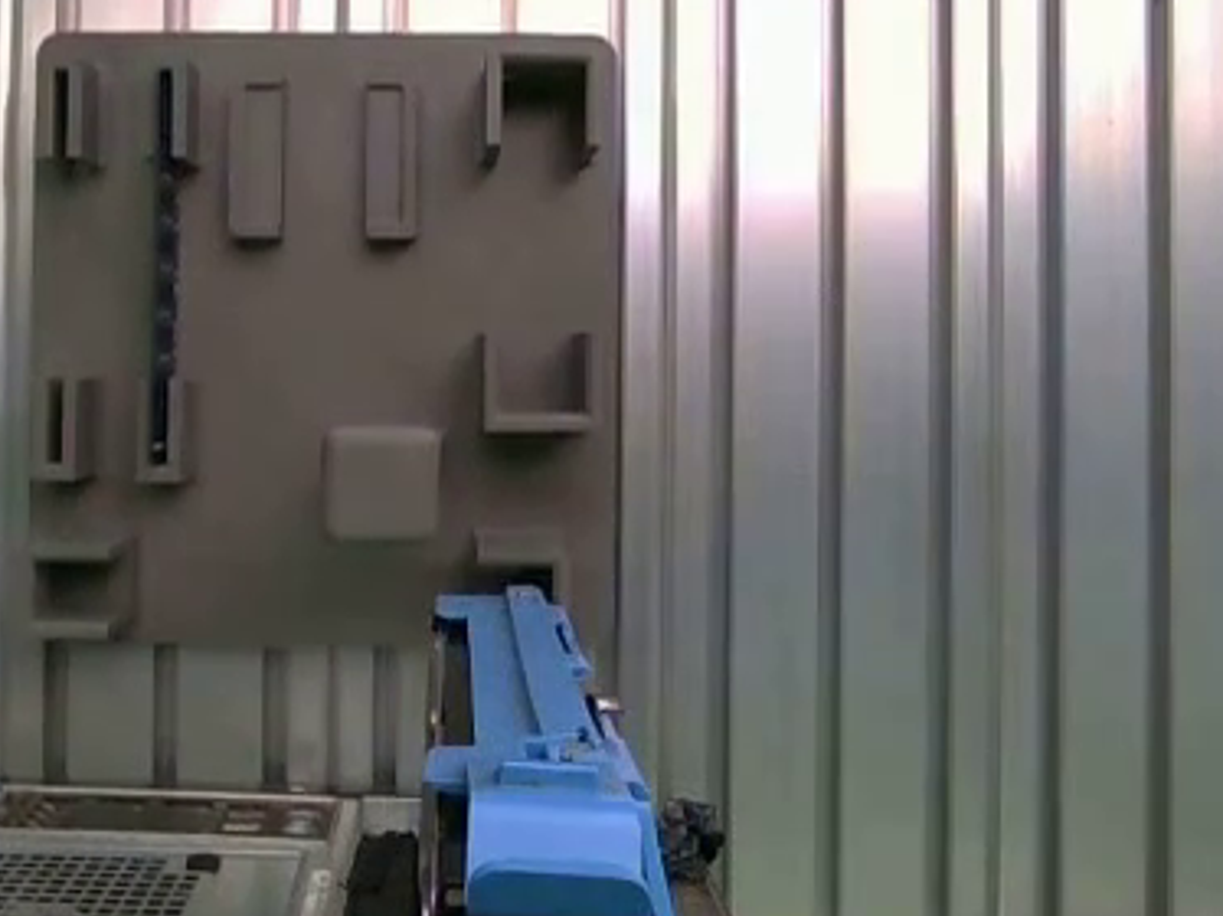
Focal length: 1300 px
In the image, the grey fixture plate at x=325, y=332 is, relative to the disk, on the left.
In distance from the camera, the disk compared with the grey fixture plate at x=325, y=332 is closer.
In this shot, the vertical image direction of the disk with respect to the grey fixture plate at x=325, y=332 is down.
